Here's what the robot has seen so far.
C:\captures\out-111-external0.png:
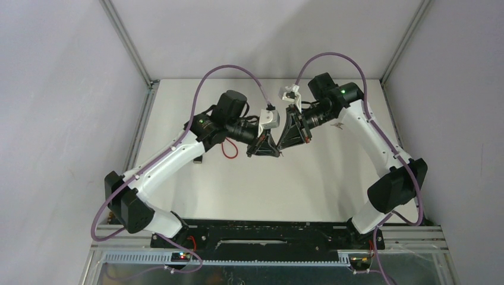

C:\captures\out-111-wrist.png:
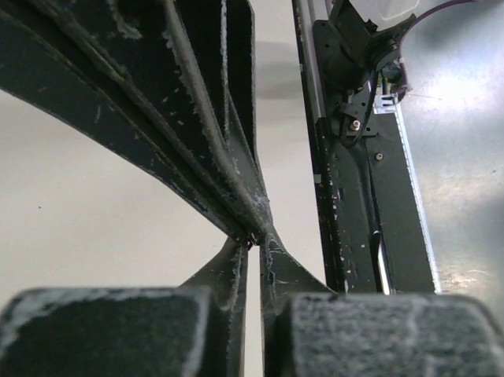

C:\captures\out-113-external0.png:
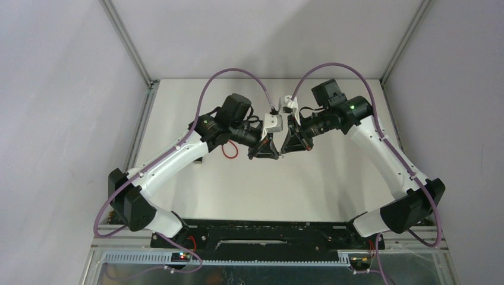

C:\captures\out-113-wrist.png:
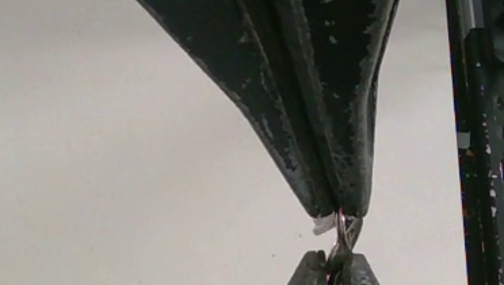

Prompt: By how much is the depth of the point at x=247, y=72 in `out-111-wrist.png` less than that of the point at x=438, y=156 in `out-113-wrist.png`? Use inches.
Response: 11.6 inches.

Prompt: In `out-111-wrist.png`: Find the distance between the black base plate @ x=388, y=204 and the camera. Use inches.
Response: ~17.7 inches.

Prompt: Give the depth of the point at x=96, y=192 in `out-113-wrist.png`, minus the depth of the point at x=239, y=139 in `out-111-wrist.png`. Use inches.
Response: 11.5 inches.

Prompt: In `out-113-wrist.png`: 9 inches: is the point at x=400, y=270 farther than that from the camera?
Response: Yes.

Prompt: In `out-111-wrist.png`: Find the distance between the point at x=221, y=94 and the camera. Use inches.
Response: ~3.6 inches.

